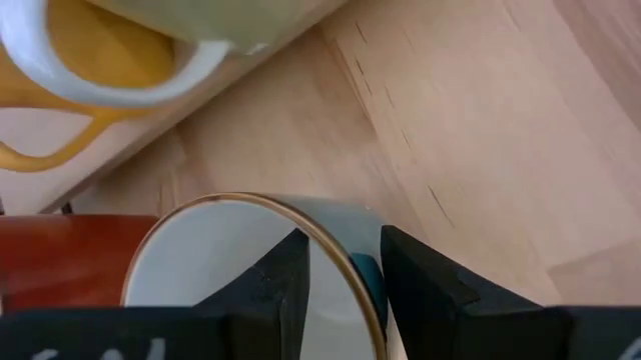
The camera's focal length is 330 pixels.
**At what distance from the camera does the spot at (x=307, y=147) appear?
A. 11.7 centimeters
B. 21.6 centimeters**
B

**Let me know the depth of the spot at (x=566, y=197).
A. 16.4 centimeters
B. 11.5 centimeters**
A

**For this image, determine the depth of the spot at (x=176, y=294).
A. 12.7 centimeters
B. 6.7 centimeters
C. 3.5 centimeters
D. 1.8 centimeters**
A

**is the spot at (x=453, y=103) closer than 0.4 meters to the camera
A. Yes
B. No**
A

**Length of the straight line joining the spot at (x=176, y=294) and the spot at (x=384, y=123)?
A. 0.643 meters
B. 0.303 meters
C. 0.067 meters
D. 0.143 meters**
D

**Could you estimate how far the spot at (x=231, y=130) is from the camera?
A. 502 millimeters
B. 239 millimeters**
B

